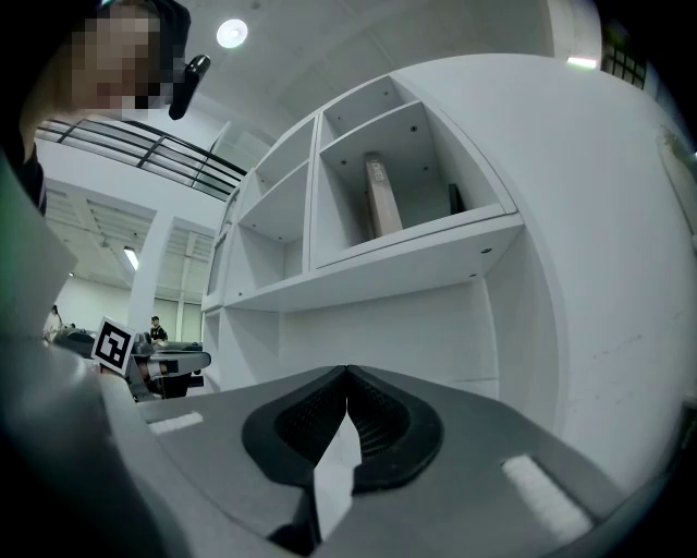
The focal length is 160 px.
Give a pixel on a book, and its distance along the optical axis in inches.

<377, 196>, 11.9 inches

